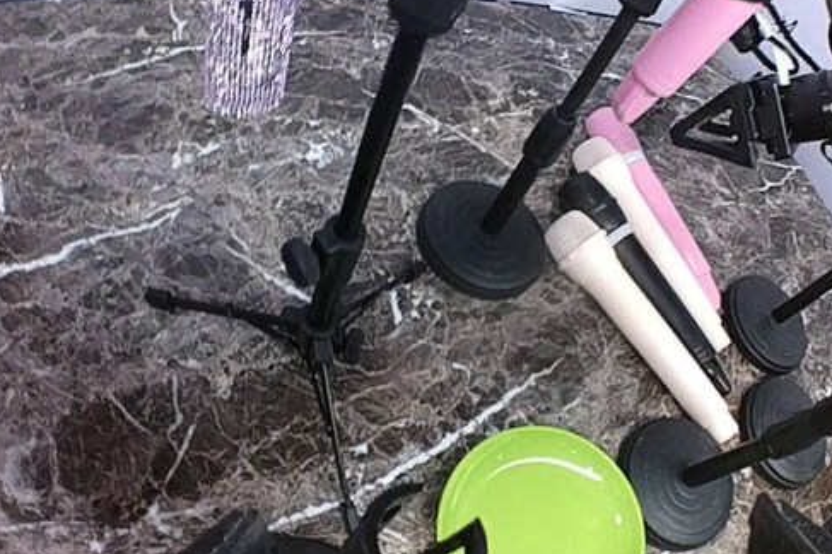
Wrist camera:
With columns numbered from the left edge, is the column shift that would bring the black microphone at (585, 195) to the centre positive or negative? Answer in JSON.
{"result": "negative"}
If the arm jogs its gripper a bit to the right in the camera image, does that move it away from or toward the black microphone? Answer in JSON.
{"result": "toward"}
